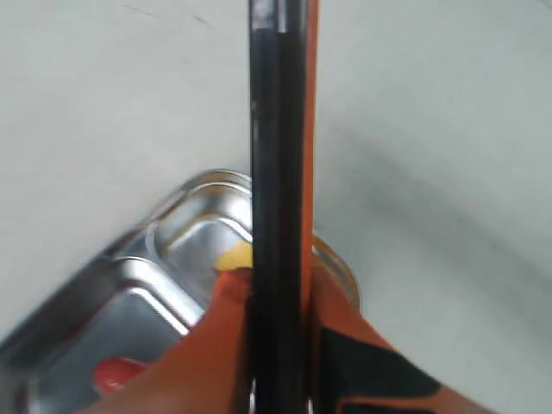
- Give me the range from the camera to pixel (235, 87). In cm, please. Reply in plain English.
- The estimated depth of pixel (235, 87) from the camera is 42.4 centimeters.
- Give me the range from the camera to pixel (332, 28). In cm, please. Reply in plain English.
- The estimated depth of pixel (332, 28) from the camera is 50.3 centimeters.
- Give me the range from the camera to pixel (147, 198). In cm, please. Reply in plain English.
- The estimated depth of pixel (147, 198) from the camera is 34.9 centimeters.
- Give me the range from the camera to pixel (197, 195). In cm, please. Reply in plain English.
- The estimated depth of pixel (197, 195) from the camera is 30.8 centimeters.
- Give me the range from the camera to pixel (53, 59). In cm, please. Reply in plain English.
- The estimated depth of pixel (53, 59) from the camera is 38.4 centimeters.
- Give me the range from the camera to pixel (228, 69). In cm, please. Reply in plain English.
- The estimated depth of pixel (228, 69) from the camera is 43.2 centimeters.
